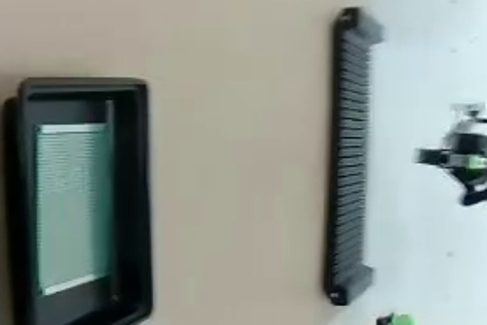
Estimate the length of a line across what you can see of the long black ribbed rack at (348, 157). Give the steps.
Physical size ≈ 47.6 cm
Opposite edges: (346, 305), (357, 8)
Size in pixels = √((357 - 346)² + (305 - 8)²) = 297 px
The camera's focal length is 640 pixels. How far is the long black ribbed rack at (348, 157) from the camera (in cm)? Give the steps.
Distance from the camera = focal length · physical size / size in pixels = 640 · 47.6 / 297 = 102.6 cm
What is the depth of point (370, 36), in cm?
106.5
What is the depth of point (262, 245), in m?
0.775
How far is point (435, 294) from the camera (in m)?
2.075
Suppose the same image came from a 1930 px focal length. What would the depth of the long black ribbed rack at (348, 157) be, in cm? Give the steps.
Distance from the camera = focal length · physical size / size in pixels = 1930 · 47.6 / 297 = 309.3 cm
